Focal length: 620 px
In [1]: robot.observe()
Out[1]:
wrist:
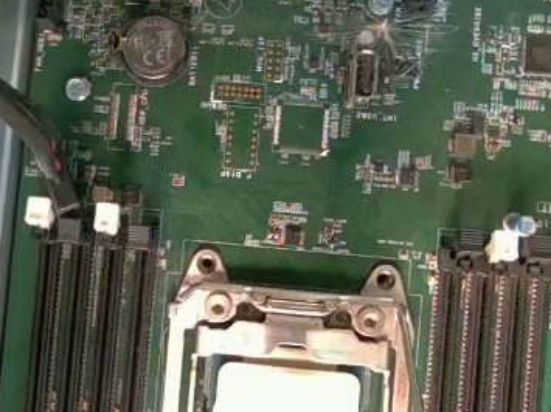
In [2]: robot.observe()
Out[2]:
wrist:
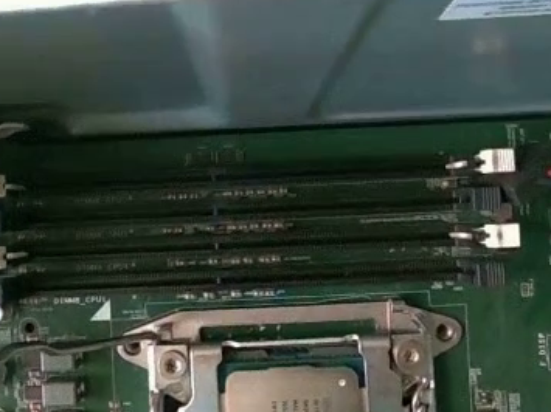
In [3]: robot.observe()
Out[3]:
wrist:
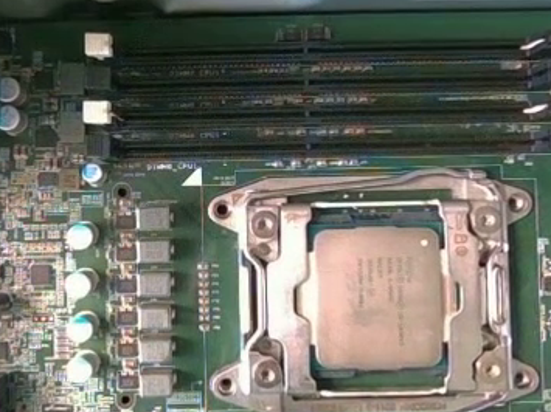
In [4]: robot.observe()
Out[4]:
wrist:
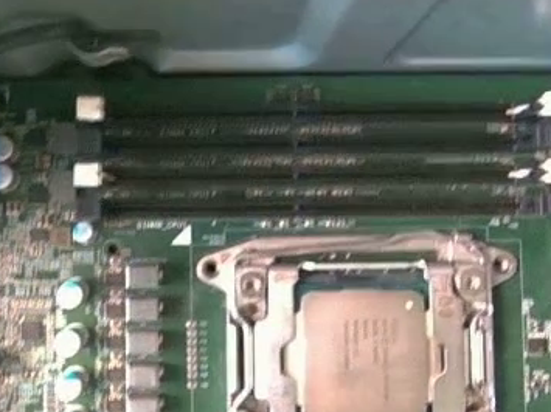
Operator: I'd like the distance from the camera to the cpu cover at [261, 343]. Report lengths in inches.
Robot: 7.6 inches
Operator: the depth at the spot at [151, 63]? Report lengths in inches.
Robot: 7.7 inches
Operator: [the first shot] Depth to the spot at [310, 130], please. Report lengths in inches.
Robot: 7.7 inches
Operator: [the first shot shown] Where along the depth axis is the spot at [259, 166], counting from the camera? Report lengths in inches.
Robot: 7.7 inches
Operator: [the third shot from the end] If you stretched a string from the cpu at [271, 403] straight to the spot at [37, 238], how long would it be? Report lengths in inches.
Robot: 3.3 inches
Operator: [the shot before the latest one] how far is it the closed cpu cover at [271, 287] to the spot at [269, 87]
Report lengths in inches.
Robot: 2.5 inches
